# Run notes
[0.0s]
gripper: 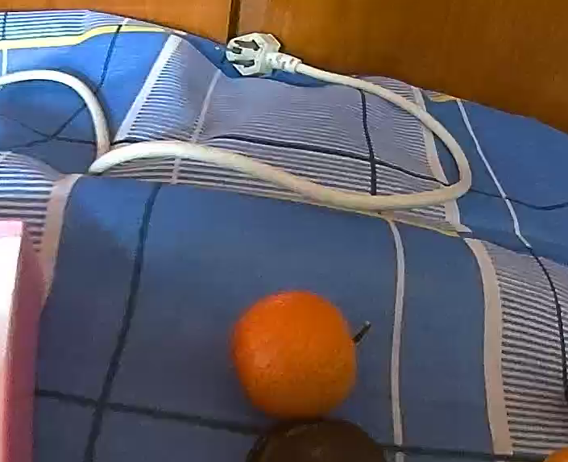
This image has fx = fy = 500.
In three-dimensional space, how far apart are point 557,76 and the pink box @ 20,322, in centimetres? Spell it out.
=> thirty-eight centimetres
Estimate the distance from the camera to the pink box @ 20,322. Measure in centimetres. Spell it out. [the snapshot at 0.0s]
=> thirteen centimetres
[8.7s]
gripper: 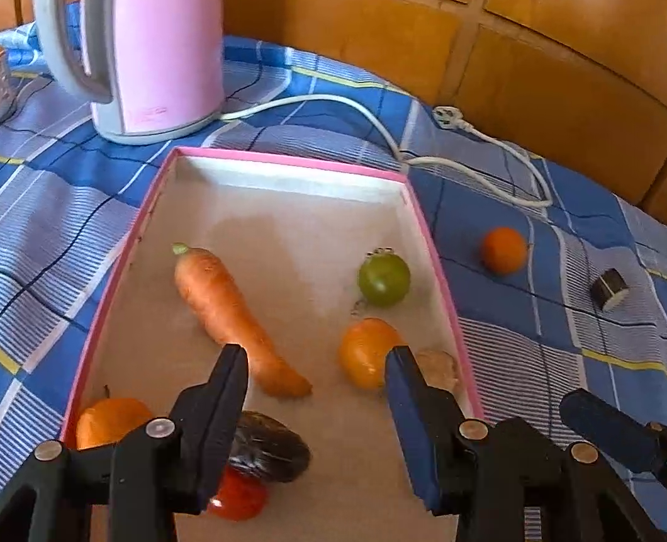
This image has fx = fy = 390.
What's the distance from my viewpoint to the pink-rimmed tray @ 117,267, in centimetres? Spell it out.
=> eighteen centimetres
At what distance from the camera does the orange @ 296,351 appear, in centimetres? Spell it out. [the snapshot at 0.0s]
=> thirteen centimetres
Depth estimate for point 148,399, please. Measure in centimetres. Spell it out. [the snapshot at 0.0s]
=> fourteen centimetres
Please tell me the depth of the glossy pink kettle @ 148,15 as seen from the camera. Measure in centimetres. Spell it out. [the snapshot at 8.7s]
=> twenty-three centimetres
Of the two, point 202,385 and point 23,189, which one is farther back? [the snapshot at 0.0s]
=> point 23,189
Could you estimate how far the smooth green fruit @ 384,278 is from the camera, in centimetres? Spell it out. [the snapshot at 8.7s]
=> twenty-two centimetres
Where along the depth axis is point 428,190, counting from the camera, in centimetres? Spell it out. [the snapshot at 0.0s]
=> twenty-four centimetres
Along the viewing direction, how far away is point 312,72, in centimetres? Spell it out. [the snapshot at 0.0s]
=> thirty-one centimetres
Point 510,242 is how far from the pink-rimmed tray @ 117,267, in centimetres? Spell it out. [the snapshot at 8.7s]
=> twenty-seven centimetres
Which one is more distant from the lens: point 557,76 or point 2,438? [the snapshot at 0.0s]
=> point 557,76
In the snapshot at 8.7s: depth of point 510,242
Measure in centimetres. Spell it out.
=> twenty-eight centimetres
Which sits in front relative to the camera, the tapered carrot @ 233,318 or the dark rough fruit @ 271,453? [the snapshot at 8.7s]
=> the dark rough fruit
